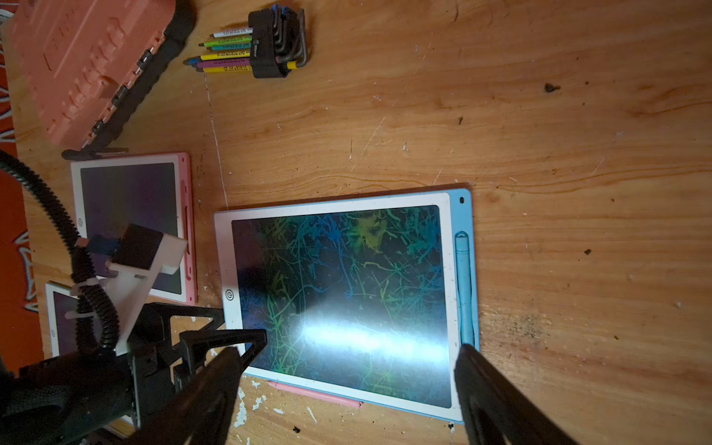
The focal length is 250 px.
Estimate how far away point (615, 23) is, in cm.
16.0
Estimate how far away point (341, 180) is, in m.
0.242
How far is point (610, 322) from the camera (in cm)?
17.3
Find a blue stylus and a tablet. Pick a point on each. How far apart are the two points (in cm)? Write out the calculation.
Blue stylus: pixel (461, 237), depth ≈ 20.2 cm
Tablet: pixel (337, 274), depth ≈ 24.9 cm
Offset in the image plane ≈ 10.9 cm
Depth offset = 24.9 - 20.2 = 4.7 cm
Straight-line distance = sqrt(offset in the image plane^2 + depth offset^2) = sqrt(10.9^2 + 4.7^2) = 11.9 cm
